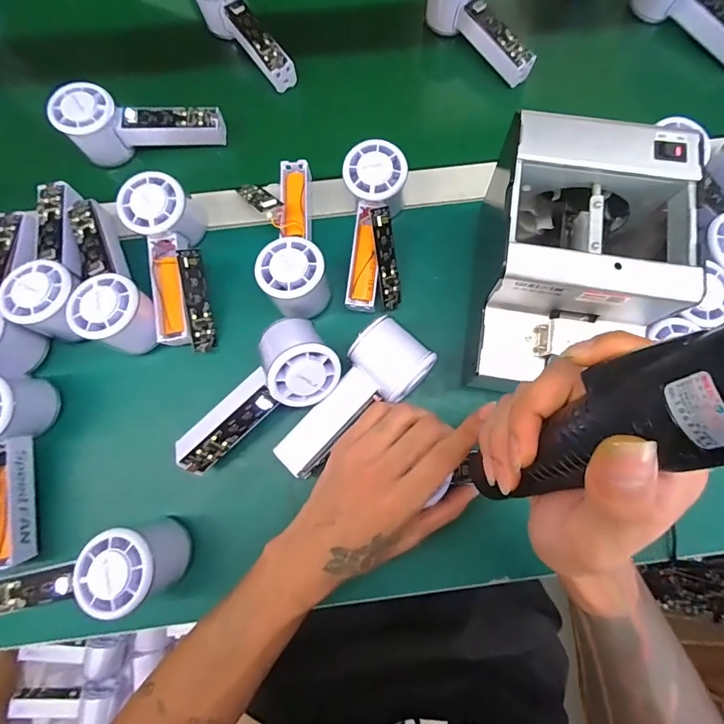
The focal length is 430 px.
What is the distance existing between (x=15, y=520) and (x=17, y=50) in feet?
1.849

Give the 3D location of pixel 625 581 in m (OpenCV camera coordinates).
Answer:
(0.134, 0.109, 0.218)

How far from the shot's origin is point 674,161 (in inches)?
10.14

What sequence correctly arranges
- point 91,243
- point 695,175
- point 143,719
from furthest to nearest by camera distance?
point 91,243 → point 143,719 → point 695,175

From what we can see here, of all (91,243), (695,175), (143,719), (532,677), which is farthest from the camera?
(532,677)

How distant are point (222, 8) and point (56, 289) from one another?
0.341 meters

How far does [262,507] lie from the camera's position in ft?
1.295

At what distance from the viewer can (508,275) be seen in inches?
10.25

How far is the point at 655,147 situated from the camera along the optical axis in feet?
0.852

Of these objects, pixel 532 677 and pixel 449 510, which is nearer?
pixel 449 510

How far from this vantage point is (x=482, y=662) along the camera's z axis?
468 mm

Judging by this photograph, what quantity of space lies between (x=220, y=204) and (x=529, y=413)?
0.383 metres

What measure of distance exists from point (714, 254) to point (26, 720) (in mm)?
1169

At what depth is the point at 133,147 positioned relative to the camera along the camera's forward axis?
461mm

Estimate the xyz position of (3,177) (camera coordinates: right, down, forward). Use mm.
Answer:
(-454, -239, 577)

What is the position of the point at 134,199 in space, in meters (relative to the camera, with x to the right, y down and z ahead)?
(-0.196, -0.143, 0.385)

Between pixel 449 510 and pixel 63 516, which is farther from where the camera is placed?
pixel 63 516

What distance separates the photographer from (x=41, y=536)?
1.317ft

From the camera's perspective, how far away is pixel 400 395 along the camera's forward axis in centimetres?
35.3

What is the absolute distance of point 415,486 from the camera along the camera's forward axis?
0.940ft

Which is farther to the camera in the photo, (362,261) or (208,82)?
(208,82)

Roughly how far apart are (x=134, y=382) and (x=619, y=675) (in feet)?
1.438

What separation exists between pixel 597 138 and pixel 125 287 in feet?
1.245
